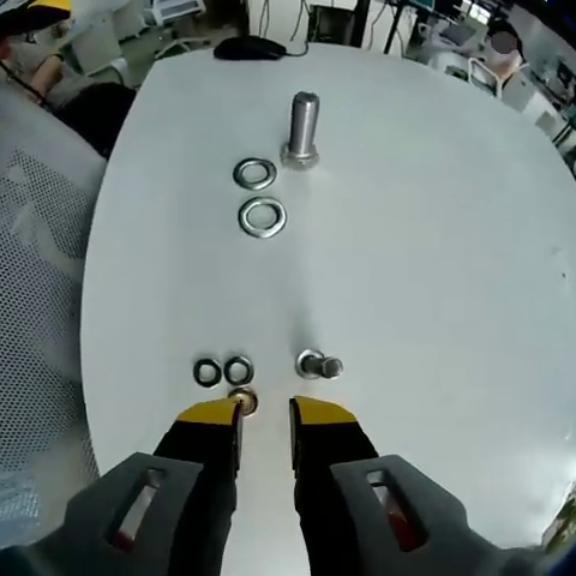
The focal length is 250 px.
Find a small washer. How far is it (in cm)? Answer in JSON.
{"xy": [241, 360], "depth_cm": 15.5}
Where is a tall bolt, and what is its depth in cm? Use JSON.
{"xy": [300, 153], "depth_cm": 18.2}
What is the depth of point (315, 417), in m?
0.084
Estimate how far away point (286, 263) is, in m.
0.173
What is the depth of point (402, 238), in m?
0.174
